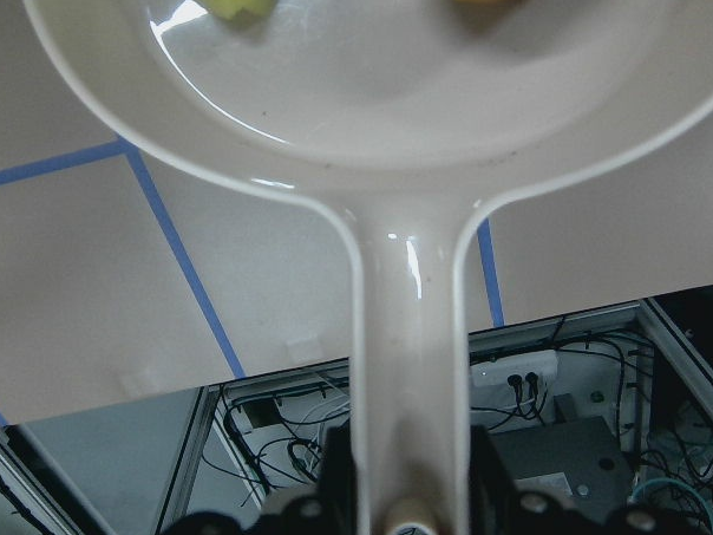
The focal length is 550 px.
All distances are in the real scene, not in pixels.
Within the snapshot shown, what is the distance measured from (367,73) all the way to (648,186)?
0.990ft

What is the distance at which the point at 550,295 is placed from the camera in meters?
0.455

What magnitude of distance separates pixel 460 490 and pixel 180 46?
0.166m

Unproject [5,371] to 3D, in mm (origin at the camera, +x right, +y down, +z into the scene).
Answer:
(-305, 90, 479)

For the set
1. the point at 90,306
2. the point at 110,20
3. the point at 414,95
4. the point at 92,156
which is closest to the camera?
the point at 110,20

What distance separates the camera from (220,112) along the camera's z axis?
0.191 metres

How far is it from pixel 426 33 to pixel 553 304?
32.2cm

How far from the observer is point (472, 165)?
177 millimetres

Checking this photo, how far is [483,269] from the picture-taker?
441mm

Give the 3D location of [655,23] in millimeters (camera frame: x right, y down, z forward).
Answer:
(95, -78, 171)

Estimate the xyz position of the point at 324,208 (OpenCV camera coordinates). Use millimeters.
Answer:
(-9, -16, 148)

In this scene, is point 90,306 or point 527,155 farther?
point 90,306

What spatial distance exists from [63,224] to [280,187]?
0.325 m

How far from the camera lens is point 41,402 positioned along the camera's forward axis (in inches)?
19.60

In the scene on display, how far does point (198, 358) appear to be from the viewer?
1.569ft

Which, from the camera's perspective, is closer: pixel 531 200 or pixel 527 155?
pixel 527 155

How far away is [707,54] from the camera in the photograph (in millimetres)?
149

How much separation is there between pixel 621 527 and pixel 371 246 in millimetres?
83

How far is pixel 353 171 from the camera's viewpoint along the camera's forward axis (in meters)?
0.178

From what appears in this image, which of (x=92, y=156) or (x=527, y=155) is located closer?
(x=527, y=155)

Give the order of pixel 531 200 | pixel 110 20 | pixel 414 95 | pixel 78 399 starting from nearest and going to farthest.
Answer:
pixel 110 20 < pixel 414 95 < pixel 531 200 < pixel 78 399

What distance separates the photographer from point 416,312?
137 mm

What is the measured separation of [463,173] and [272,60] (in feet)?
0.269
